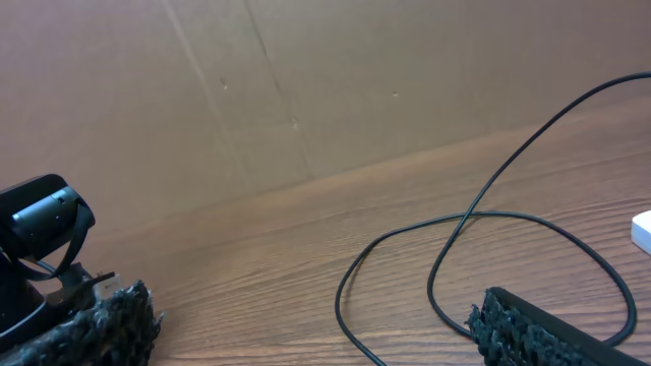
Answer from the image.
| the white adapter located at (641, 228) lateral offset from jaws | Right: 27 cm. |
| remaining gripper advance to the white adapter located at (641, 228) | 17 cm. |
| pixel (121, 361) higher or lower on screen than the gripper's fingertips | Lower. |
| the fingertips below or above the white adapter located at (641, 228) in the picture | Below. |
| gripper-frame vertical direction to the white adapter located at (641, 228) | Down. |
